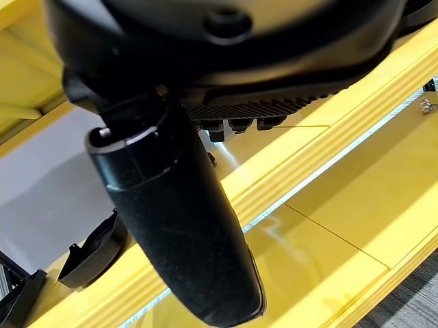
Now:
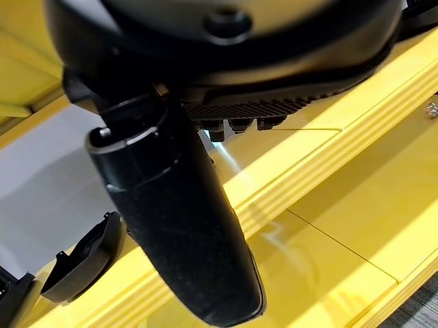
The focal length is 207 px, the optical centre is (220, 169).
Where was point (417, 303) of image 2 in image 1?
[410, 290]
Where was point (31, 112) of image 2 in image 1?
[41, 114]
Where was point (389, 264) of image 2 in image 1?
[380, 252]
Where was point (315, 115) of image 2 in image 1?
[309, 113]
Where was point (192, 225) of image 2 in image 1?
on the gripper
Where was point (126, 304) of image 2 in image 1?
[136, 286]
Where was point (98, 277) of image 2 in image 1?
[109, 265]
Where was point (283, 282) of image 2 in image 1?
[281, 272]
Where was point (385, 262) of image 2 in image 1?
[377, 250]
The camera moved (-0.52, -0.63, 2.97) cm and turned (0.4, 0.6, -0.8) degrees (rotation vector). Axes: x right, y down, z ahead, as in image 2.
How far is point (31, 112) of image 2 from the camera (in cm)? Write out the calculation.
Match in image 1: (41, 114)
Lens distortion: small
Corrected for the turn = (41, 114) rotated by (-0.4, -0.6, 0.8) degrees = (38, 113)
Disparity in x = 38 - 31 = 7 px, too small to triangulate
Estimated depth: about 55.1 cm
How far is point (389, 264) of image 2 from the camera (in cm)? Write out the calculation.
Match in image 1: (380, 252)
Lens distortion: small
Corrected for the turn = (380, 252) rotated by (-0.4, -0.6, 0.8) degrees = (376, 255)
Disparity in x = 376 - 389 = -13 px
Pixels from centre = 376 - 220 = 156 px
Depth = (focal length * move right - pixels from centre * move ahead) / disparity = (207 * (-0.52) - 156 * 2.97) / (-13) = (-107.64 - 463.32) / (-13) = -570.96 / (-13) = 43.9 cm
